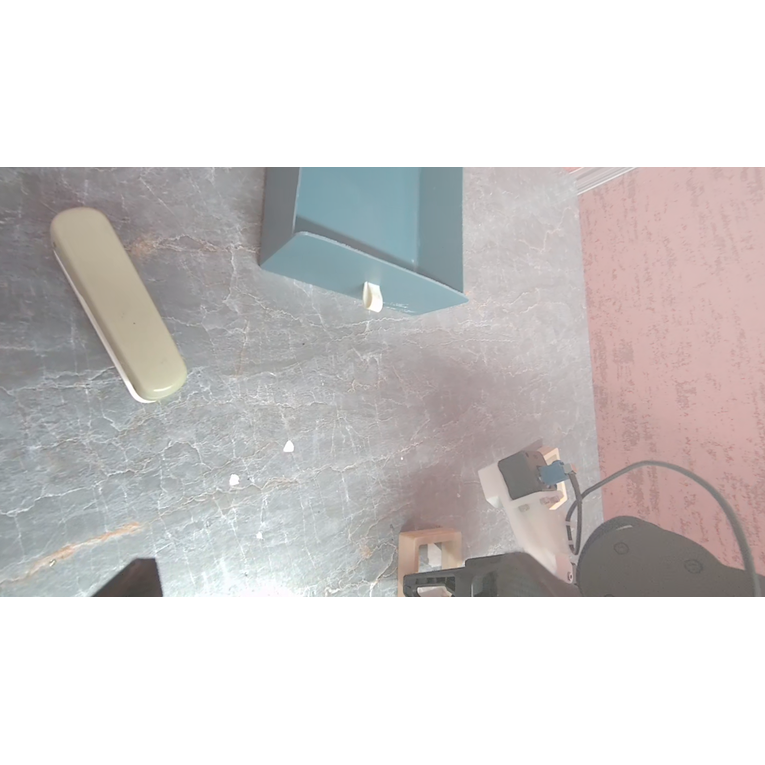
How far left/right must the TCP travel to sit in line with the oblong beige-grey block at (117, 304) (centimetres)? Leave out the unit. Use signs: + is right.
-11

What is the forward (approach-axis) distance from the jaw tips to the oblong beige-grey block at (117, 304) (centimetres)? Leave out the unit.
13

